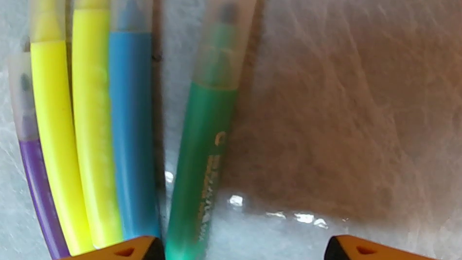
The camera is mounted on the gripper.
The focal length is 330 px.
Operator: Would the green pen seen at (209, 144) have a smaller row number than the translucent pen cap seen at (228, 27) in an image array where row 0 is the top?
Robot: no
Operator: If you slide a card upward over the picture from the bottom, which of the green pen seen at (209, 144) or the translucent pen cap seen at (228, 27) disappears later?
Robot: the translucent pen cap
